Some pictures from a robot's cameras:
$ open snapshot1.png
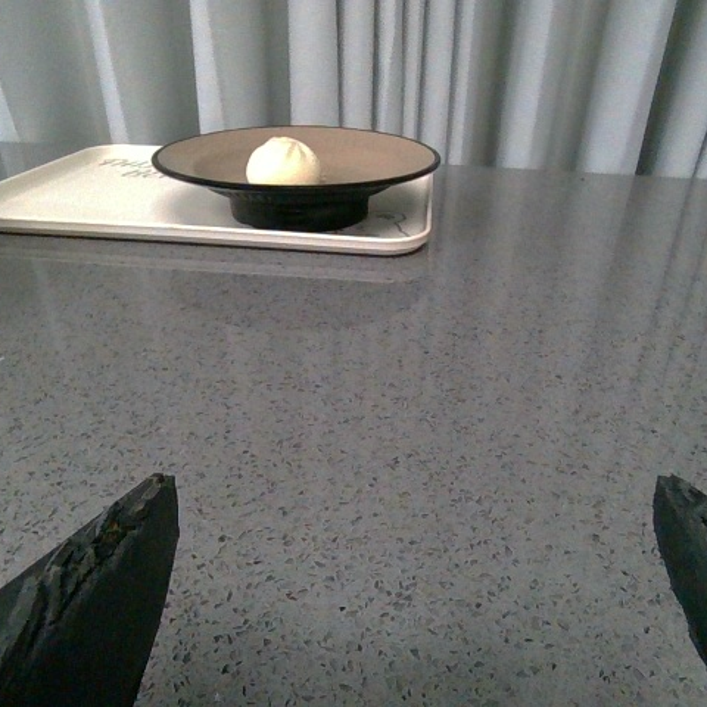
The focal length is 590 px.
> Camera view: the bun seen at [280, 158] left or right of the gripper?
Left
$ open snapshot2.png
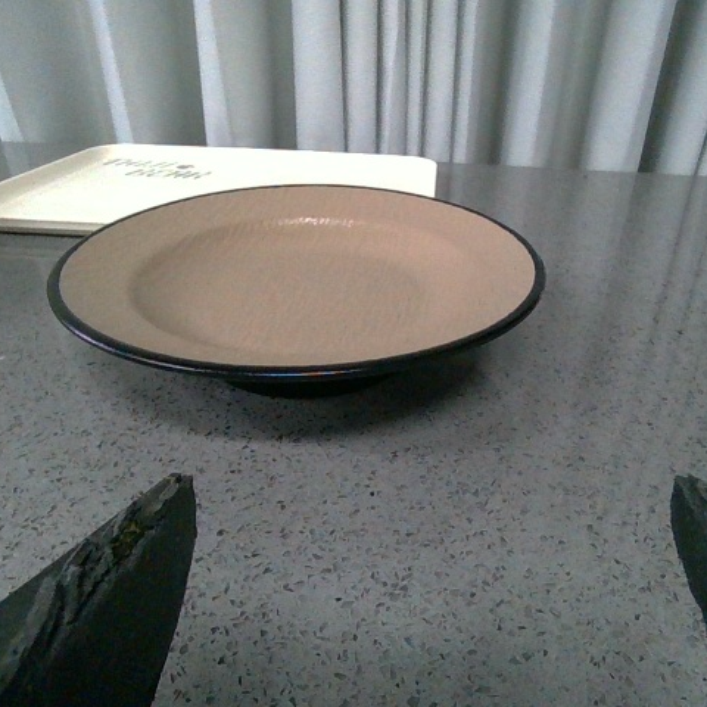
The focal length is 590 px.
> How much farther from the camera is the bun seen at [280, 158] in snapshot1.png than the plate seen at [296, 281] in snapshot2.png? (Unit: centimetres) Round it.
11 centimeters
